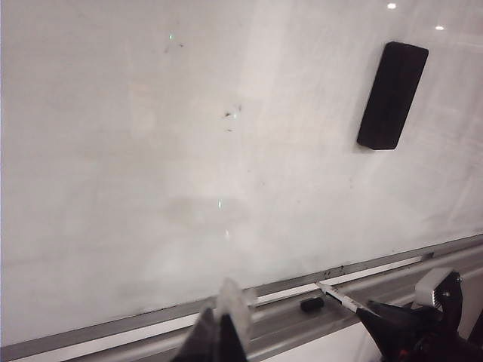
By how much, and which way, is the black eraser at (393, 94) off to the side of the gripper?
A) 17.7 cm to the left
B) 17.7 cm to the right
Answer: B
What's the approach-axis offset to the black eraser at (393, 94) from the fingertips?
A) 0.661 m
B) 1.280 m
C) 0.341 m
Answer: C
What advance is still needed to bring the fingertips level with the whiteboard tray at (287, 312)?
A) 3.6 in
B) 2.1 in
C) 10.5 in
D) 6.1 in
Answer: C
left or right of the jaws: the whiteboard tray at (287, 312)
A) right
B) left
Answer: A
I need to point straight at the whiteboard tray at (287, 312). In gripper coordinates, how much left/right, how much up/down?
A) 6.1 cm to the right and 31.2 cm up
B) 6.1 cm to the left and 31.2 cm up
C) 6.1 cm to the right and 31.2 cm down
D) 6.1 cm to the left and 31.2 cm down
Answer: C
